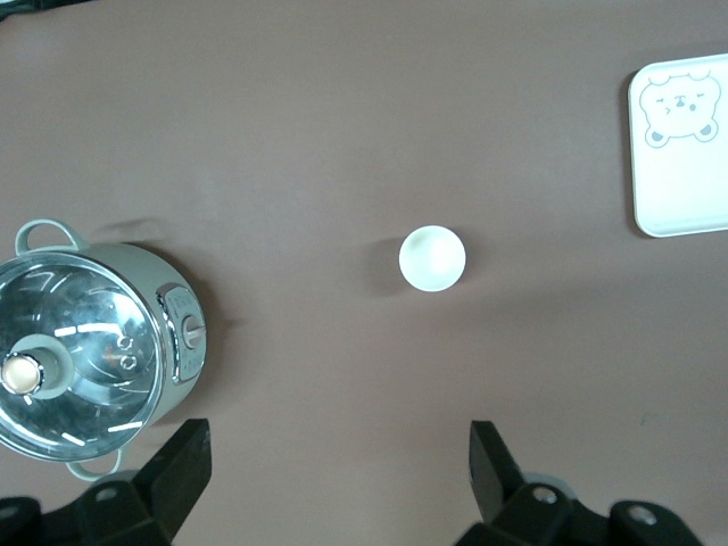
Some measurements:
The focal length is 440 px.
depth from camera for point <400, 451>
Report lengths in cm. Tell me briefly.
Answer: The distance between the lens and point <400, 451> is 62.7 cm.
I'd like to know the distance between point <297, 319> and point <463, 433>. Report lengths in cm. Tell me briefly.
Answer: Taking depth into account, point <297, 319> and point <463, 433> are 28.5 cm apart.
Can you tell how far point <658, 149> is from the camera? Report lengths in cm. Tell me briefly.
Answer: Point <658, 149> lies at roughly 57.1 cm from the camera.
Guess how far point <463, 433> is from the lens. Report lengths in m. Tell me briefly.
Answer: The distance between the lens and point <463, 433> is 0.622 m.
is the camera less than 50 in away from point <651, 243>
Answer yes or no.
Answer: yes
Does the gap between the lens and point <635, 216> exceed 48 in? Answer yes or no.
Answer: no
